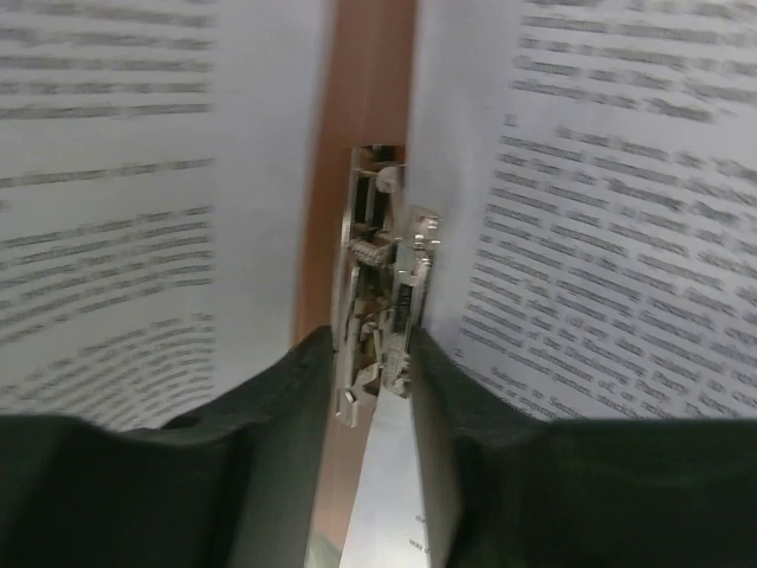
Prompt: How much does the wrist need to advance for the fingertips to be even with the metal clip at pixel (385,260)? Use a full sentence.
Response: Depth-wise, along the approach, the metal clip at pixel (385,260) lies in front of the fingers by 10 mm.

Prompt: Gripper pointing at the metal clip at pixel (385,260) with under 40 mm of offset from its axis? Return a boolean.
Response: True

